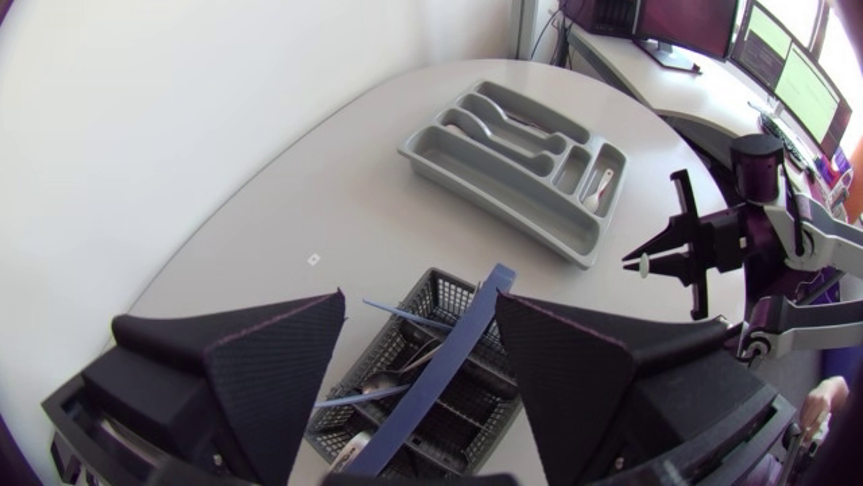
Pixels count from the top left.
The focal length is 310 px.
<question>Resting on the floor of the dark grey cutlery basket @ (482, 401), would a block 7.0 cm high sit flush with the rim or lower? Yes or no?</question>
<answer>yes</answer>
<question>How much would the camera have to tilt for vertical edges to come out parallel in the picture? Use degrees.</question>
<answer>approximately 61 degrees</answer>
